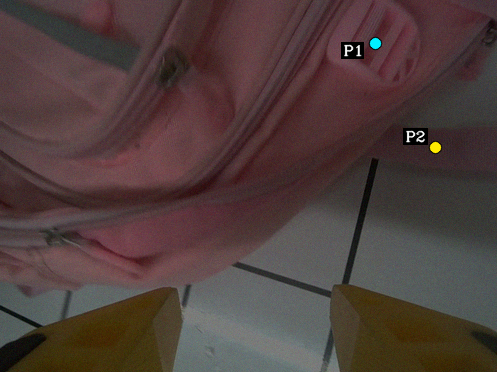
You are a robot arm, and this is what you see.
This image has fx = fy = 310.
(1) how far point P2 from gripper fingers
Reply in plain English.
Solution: approx 14.3 cm
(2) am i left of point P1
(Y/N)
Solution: Y
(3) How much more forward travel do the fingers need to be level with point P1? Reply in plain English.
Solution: I'd say 7.6 cm.
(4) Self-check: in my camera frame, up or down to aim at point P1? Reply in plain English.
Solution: Up from the camera's view.
